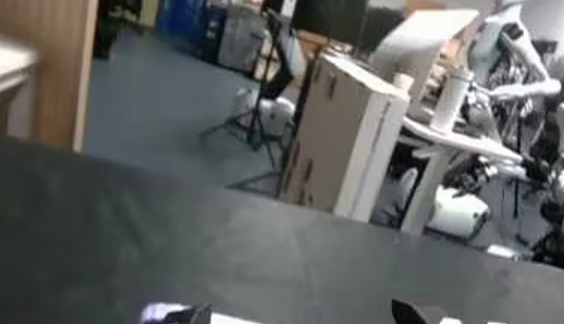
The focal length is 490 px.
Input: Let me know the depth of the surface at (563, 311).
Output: ~57.0 cm.
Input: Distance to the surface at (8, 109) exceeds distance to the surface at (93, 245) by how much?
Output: ~67.1 cm.
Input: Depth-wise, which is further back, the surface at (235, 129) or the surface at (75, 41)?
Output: The surface at (235, 129).
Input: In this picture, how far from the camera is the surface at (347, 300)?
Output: ~46.1 cm.
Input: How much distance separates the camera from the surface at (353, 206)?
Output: ~140.5 cm.
